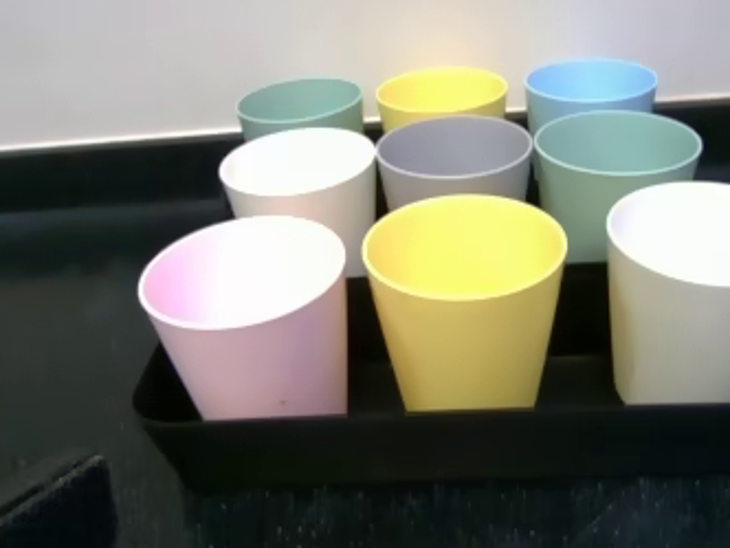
<question>Suppose the yellow cup at (x=465, y=251) stays put and the green cup at (x=612, y=152) gets nudged away from it. Seen from the camera, does the green cup at (x=612, y=152) slide left or right?</question>
<answer>right</answer>
<question>With the least rotation, the arm should get the green cup at (x=612, y=152) off the edge of the image. Should the camera yaw right or left?</question>
<answer>left</answer>
<question>Drag the pink cup at (x=240, y=289) horizontally toward the nearest side edge of the frame. Which of its sides is at the back, right or left?</question>
<answer>right</answer>
<question>If a printed copy of the photo were rotated by 180 degrees twice, where would the black tray at (x=588, y=436) be, right or left?</question>
<answer>right</answer>
<question>Cropping slivers off the image's lower edge, which object is lost sooner, the pink cup at (x=240, y=289) or the green cup at (x=612, y=152)?</question>
<answer>the pink cup</answer>
